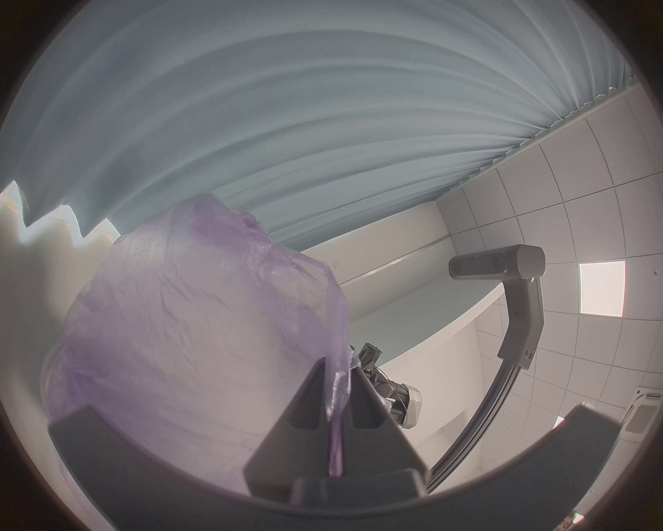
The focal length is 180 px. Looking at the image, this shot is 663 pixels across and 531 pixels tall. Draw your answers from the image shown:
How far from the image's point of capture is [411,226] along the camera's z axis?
90.73 inches

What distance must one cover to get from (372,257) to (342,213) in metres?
1.08

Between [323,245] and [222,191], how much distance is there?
173.1 centimetres

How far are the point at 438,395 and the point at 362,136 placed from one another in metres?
3.48

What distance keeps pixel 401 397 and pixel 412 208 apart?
239.8cm

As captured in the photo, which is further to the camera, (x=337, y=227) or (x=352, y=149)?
(x=337, y=227)

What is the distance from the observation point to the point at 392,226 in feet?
7.46

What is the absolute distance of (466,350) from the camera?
92.08 inches

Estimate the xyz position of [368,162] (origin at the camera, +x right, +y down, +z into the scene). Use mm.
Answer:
(156, -435, 683)

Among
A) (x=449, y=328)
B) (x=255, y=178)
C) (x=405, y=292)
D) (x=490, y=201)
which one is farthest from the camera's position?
(x=405, y=292)

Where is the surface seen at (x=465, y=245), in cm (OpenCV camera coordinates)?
(188.6, -29.2, 216.1)

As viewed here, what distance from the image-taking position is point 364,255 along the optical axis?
7.359 ft

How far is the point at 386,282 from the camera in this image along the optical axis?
227.8 cm

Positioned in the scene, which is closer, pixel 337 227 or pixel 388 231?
pixel 337 227

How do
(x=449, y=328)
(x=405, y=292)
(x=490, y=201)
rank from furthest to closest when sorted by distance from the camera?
(x=405, y=292) → (x=490, y=201) → (x=449, y=328)

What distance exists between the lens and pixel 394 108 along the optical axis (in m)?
0.39

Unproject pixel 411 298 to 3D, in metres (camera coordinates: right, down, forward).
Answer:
(0.984, 0.396, 2.081)

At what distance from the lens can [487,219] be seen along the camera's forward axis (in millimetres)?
1668

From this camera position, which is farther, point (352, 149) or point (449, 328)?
point (449, 328)

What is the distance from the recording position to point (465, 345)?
2.34m

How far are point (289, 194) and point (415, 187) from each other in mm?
1113

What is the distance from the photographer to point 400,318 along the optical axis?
1.70 m

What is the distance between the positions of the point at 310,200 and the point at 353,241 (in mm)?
1401
